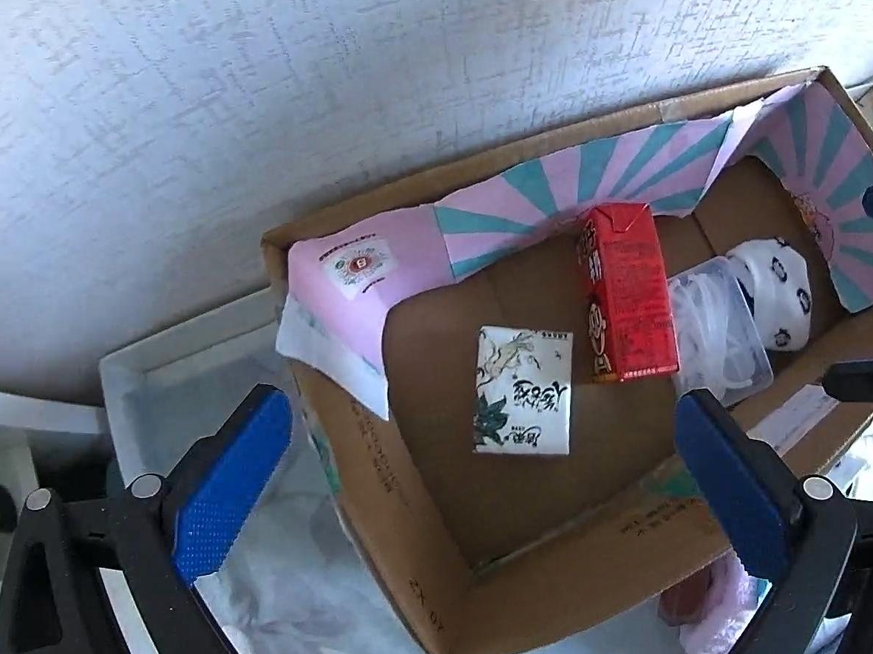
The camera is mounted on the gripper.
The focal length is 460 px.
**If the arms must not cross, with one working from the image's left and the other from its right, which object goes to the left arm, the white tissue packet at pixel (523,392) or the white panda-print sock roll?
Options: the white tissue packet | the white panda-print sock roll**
the white tissue packet

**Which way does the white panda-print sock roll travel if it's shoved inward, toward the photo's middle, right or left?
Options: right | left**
left

